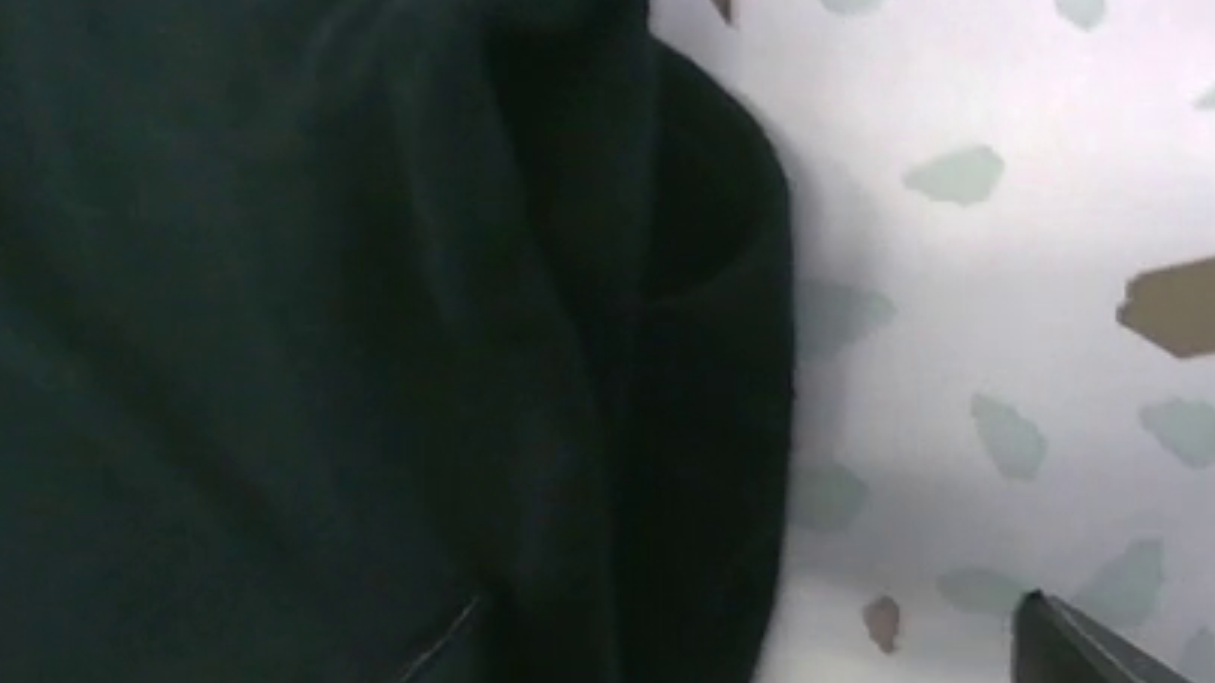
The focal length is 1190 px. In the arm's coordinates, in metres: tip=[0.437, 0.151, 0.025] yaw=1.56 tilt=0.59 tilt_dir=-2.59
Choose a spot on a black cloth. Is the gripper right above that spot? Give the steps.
Black cloth: at (284, 269)
Where the gripper would land: (785, 597)
Gap right in the picture ~ -0.058 m
Gap up in the picture ~ 0.043 m
Picture right, in the arm's axes = (cos(yaw), sin(yaw)) = (cos(1.56), sin(1.56)) = (0.011, 1.000)
Picture up, in the arm's axes = (-sin(yaw), cos(yaw)) = (-1.000, 0.011)
Move = gap right * picture right + gap up * picture up = -0.058 * (0.011, 1.000) + 0.043 * (-1.000, 0.011) = (-0.044, -0.058) m
New position = tip + move = (0.437, 0.151) + (-0.044, -0.058) = (0.393, 0.093) m
Length of the move = sqrt((-0.044)**2 + (-0.058)**2) = 0.073 m
Lined up (within 0.02 m)? 0.073 >= 0.02, so no
